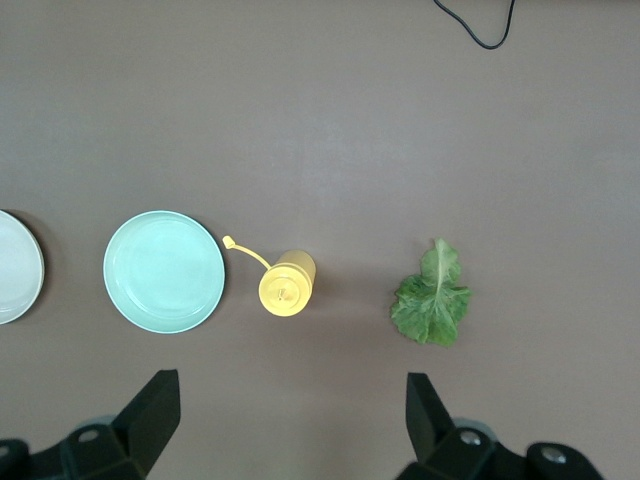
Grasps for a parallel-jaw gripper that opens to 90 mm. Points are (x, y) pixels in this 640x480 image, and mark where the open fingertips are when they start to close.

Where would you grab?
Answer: [[142, 208], [162, 255]]

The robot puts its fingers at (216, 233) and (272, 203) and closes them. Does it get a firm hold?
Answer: No

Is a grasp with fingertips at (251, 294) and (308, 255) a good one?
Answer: Yes

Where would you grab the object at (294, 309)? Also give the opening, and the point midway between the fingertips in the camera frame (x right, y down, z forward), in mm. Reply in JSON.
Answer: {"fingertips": [[267, 314], [292, 251]], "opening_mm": 86, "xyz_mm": [-53, 52, 484]}

